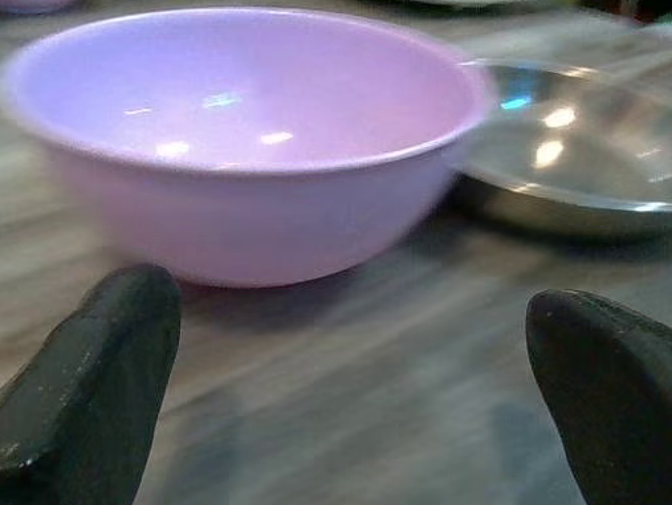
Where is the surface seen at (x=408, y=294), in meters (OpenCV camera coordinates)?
(0.025, 0.015, 0.184)

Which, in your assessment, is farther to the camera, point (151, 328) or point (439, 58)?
point (439, 58)

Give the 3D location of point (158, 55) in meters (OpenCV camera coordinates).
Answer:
(-0.068, -0.076, 0.205)

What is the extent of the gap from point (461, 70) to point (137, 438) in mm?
152

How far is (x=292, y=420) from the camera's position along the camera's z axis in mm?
138

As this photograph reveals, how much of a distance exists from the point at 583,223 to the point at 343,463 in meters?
0.133

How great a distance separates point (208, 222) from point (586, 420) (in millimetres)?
84

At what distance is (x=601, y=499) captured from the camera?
0.078 metres

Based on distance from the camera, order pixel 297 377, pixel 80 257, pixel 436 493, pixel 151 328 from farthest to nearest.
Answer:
pixel 80 257
pixel 297 377
pixel 436 493
pixel 151 328

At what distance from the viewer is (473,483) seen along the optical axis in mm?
129

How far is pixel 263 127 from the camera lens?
222mm

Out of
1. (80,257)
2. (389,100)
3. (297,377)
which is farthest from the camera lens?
(389,100)

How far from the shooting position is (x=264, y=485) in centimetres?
12.3

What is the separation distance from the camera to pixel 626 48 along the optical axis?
485 millimetres

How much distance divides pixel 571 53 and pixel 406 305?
14.88 inches

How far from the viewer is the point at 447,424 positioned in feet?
0.465

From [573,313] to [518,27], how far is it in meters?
0.499

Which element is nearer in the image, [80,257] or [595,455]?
[595,455]

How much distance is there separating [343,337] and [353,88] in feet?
0.349

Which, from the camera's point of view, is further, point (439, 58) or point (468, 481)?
point (439, 58)

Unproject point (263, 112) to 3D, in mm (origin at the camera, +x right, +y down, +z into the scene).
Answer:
(-31, -59, 224)

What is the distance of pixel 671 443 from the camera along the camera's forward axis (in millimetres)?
64

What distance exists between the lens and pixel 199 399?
14.1 centimetres
